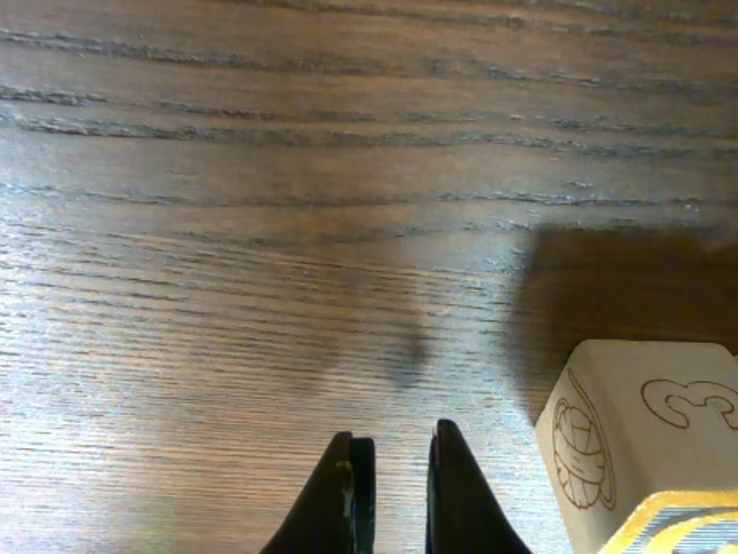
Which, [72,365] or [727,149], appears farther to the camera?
[72,365]

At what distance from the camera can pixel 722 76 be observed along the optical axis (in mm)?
65

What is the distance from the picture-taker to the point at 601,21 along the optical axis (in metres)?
0.061

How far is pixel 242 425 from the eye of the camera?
0.357 ft

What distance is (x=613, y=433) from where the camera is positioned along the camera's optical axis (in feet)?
0.269

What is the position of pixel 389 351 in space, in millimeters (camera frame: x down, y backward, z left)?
(14, -96, -4)

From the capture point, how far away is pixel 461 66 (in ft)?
0.212

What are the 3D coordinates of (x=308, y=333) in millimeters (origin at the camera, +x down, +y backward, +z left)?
(10, -92, 11)

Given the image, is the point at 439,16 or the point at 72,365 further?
the point at 72,365

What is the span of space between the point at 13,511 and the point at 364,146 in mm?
128

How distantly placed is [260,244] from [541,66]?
0.154 feet

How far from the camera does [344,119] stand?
0.068 meters

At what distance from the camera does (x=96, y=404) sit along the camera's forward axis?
0.339 ft

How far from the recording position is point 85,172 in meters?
0.073

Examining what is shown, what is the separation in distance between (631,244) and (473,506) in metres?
0.048

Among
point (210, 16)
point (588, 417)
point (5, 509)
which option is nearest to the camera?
point (210, 16)

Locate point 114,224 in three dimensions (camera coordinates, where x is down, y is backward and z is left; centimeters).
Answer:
(-0.8, -7.8, 3.8)

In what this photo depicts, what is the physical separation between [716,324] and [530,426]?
0.137 ft

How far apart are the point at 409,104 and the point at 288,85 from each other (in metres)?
0.015

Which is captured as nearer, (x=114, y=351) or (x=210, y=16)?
(x=210, y=16)

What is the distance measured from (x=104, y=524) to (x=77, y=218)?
0.311 ft

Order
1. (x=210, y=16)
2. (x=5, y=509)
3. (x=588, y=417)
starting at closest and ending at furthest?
(x=210, y=16), (x=588, y=417), (x=5, y=509)

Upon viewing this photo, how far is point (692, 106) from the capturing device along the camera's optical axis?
0.223ft
